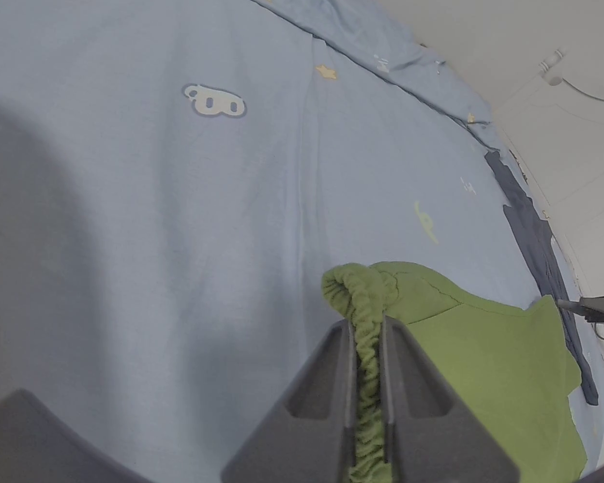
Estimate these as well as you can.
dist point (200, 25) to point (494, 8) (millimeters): 1739
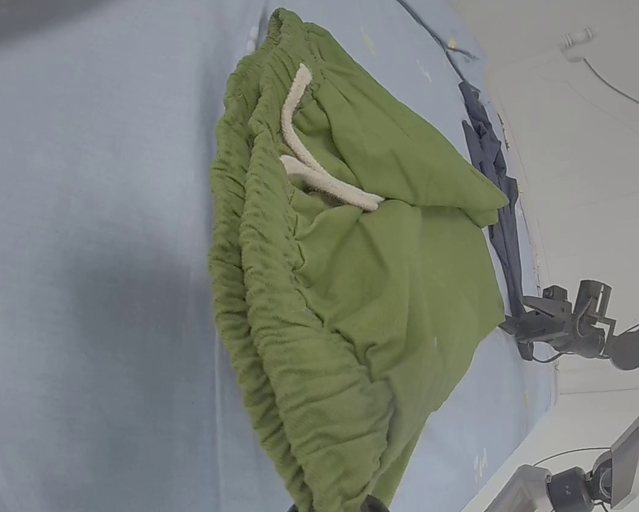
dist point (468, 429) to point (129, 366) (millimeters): 339
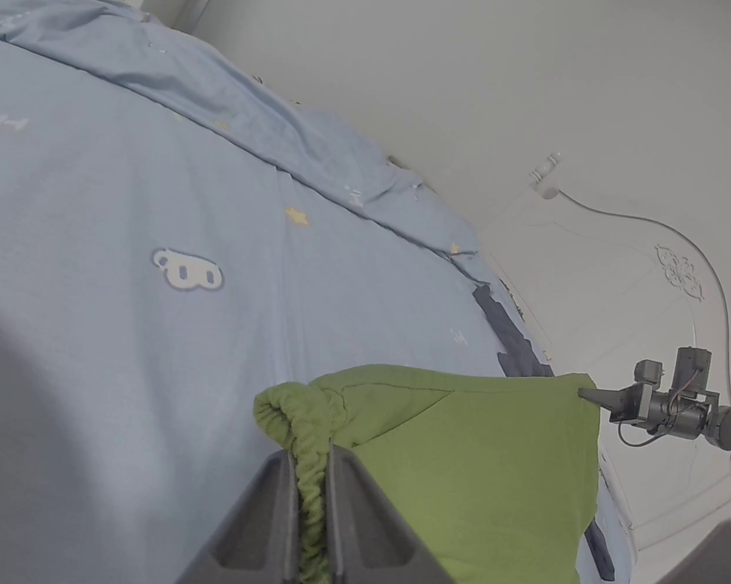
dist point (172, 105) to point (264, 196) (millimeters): 193
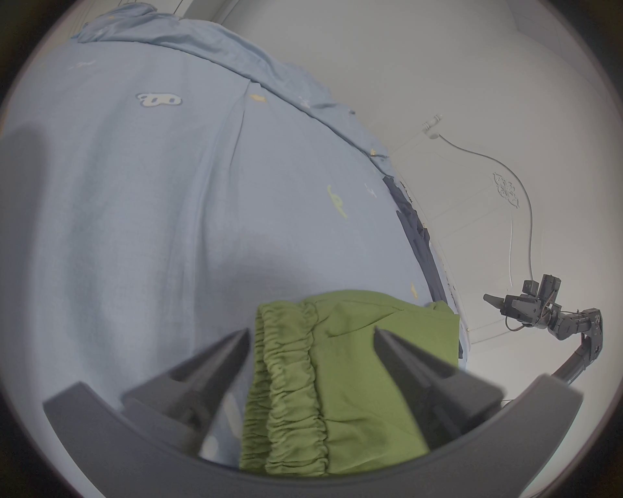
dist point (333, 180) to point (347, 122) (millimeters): 397
